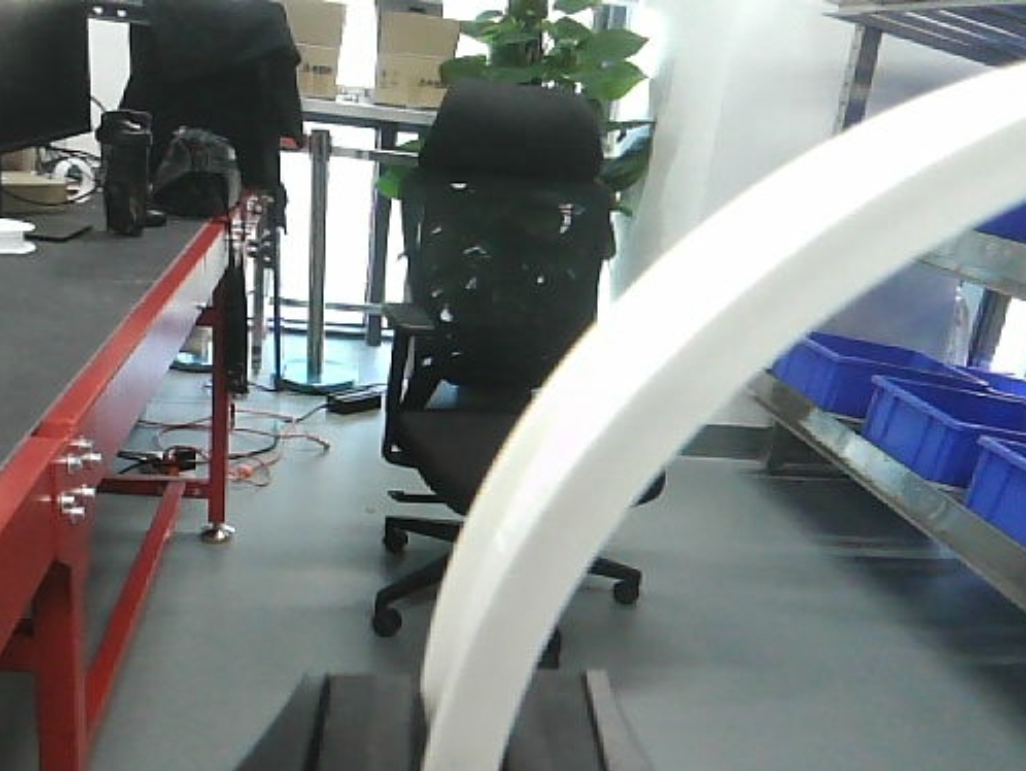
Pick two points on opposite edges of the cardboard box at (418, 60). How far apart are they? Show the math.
True span ≈ 19.4 cm
Edge pixels: (378, 57), (442, 62)
Span in pixels = sqrt((442 - 378)^2 + (62 - 57)^2) = 64 px
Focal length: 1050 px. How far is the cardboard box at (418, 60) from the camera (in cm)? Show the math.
Depth = focal length * true span / span in pixels = 1050 * 19.4 / 64 = 318.3 cm
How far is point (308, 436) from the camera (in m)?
3.04
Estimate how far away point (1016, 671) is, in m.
2.20
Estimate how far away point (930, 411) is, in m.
2.26
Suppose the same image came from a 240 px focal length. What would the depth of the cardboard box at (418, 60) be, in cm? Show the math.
Depth = focal length * true span / span in pixels = 240 * 19.4 / 64 = 72.8 cm
